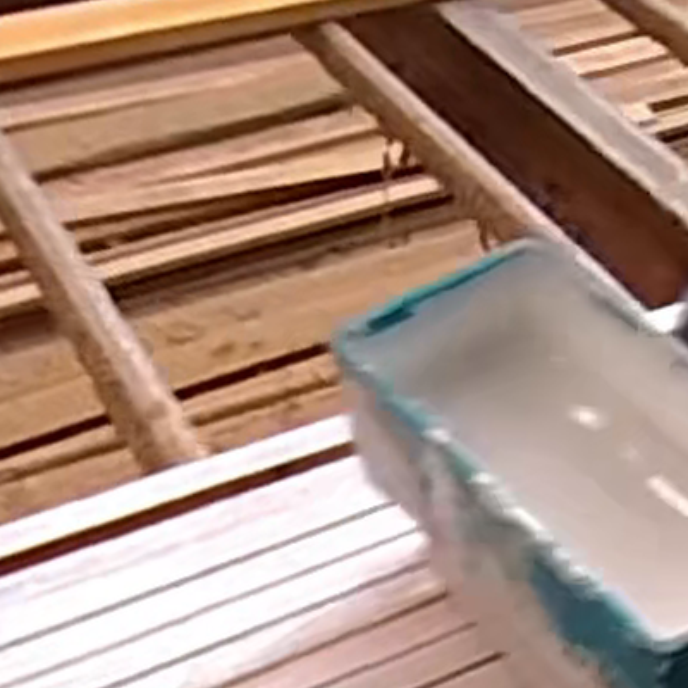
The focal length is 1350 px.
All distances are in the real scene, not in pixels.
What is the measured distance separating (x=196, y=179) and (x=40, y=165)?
263mm

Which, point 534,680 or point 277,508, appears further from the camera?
point 277,508

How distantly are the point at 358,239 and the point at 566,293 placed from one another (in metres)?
1.746

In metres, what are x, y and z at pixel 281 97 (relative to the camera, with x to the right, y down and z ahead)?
(-0.109, -0.436, 2.440)

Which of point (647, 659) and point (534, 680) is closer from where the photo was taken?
point (647, 659)

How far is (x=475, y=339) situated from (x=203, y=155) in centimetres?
192.3

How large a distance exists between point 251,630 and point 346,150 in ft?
6.270

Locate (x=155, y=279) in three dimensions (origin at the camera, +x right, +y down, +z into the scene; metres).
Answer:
(-0.289, -0.098, 2.127)

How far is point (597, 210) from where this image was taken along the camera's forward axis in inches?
42.17

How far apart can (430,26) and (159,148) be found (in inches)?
49.91

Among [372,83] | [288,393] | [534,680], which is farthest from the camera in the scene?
[288,393]

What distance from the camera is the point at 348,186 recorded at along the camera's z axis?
2352mm

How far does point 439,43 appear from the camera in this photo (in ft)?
3.852

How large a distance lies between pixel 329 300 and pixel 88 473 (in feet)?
1.830

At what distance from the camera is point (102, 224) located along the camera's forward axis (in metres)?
2.310

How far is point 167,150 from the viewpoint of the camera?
2.401 metres

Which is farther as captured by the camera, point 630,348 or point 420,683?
point 420,683

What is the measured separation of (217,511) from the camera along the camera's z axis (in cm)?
62.8

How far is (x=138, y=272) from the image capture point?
2093mm

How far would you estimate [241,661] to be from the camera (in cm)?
56.6

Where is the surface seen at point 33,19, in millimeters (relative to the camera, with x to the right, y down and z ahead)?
(-243, -255, 1106)

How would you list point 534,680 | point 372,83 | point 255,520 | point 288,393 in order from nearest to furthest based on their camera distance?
point 534,680 → point 255,520 → point 372,83 → point 288,393

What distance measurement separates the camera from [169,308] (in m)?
2.077
